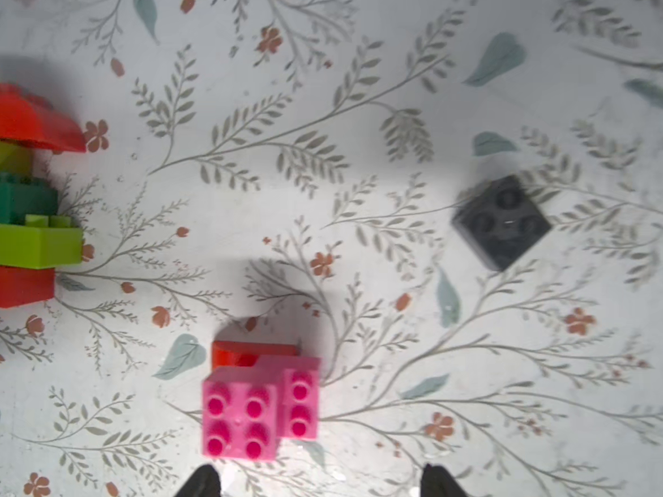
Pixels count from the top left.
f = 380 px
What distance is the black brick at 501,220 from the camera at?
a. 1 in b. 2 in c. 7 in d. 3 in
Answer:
c
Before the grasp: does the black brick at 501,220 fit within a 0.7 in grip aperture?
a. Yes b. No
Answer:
b
